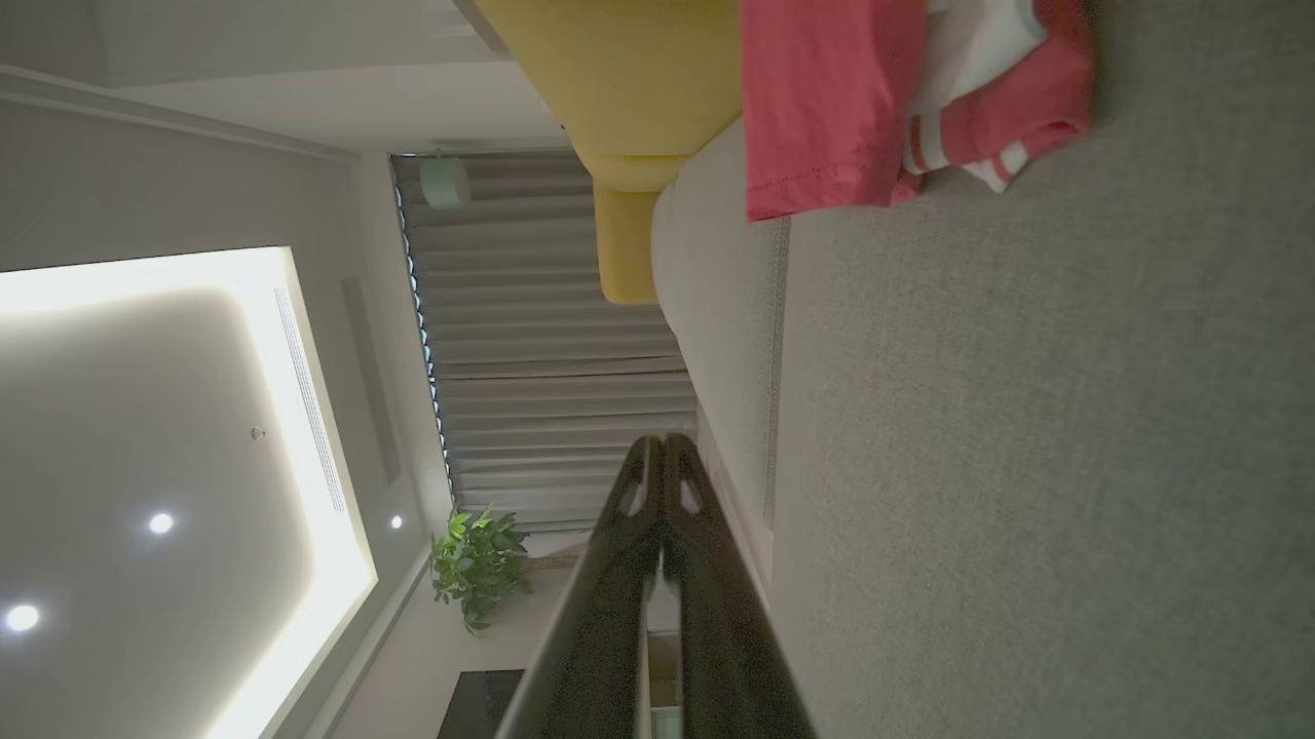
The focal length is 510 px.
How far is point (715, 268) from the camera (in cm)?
71.8
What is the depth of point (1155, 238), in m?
0.105
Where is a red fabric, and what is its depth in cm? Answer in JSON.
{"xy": [833, 52], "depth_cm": 18.0}
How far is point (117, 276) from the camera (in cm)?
182.7
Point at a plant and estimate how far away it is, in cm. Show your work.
Pixel: (477, 555)
Edge pixels: (474, 521), (485, 627)
Size in pixels = sqrt((485 - 474)^2 + (627 - 521)^2) = 107 px
True size ≈ 72.0 cm
Depth = focal length * true size / size in pixels = 510 * 72.0 / 107 = 343.2 cm
